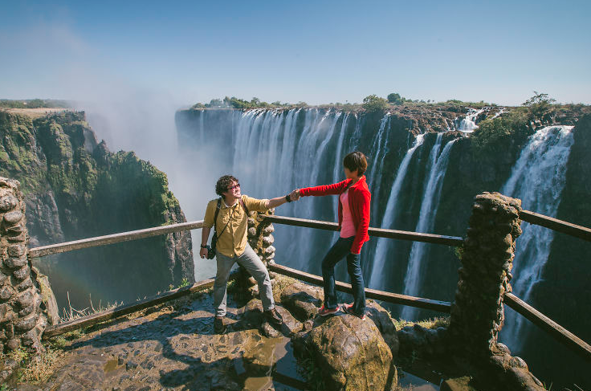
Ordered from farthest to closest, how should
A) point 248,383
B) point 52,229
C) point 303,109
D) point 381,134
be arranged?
1. point 52,229
2. point 303,109
3. point 381,134
4. point 248,383

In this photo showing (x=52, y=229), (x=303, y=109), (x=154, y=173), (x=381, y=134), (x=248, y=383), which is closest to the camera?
(x=248, y=383)

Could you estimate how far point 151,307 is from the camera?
459cm

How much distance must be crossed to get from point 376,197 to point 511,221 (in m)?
19.0

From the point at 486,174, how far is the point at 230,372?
18.8 m

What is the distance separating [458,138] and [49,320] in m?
19.8

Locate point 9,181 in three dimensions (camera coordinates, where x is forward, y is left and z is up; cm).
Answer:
(327, 331, 16)

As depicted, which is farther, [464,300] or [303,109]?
[303,109]

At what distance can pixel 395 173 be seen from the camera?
67.9 feet

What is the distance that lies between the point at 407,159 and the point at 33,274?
19011mm

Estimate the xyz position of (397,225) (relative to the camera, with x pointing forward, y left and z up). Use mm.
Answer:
(20377, -7128, -2059)

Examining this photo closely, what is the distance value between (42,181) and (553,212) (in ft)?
181

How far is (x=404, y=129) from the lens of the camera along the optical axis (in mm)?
20918

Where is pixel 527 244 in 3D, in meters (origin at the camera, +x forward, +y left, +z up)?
(15.27, -11.98, -2.52)

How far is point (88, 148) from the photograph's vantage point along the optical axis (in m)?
41.4

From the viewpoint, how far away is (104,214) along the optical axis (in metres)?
41.1

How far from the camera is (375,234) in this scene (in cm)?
395

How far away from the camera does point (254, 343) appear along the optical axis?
3740 mm

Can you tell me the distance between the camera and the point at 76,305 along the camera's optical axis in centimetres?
3173

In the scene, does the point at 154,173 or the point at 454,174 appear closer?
the point at 454,174

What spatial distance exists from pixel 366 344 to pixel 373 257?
63.1ft

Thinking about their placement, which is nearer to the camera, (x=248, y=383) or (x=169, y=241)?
(x=248, y=383)

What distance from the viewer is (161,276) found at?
108 feet
